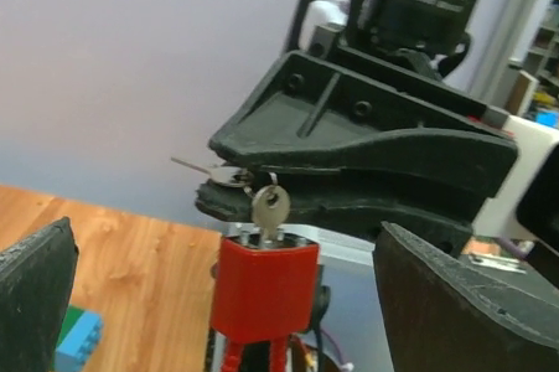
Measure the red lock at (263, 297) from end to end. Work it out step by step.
True size ≈ 3.1 cm
Edges: (258, 341), (270, 246)
Apparent size = √((270 - 258)² + (341 - 246)²) = 96 px
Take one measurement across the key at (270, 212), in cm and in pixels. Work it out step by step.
True size ≈ 1.8 cm
Edges: (270, 185), (270, 241)
Apparent size = 241 - 185 = 56 px
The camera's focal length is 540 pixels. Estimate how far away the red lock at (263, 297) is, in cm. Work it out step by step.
Distance = focal length × true size / apparent size = 540 × 3.1 / 96 = 17.4 cm
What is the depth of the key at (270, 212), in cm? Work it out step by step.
Distance = focal length × true size / apparent size = 540 × 1.8 / 56 = 17.4 cm
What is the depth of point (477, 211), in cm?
22.0
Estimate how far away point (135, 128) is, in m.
0.82
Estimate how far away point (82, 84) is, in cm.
79.8
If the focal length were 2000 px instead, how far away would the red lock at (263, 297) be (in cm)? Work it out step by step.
Distance = focal length × true size / apparent size = 2000 × 3.1 / 96 = 64.6 cm
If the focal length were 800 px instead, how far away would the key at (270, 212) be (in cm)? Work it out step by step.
Distance = focal length × true size / apparent size = 800 × 1.8 / 56 = 25.7 cm
